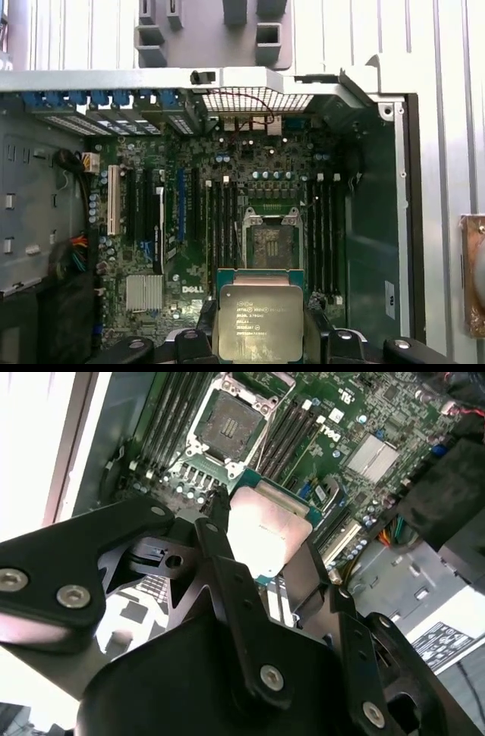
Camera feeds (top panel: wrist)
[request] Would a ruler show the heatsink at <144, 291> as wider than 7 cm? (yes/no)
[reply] No
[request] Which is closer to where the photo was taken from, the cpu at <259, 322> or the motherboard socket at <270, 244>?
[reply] The cpu, by the look of it.
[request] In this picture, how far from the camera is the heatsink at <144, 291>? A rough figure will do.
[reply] It's about 36 cm away.
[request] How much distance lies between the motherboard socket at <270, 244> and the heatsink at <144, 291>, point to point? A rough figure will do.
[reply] Close to 16 cm.
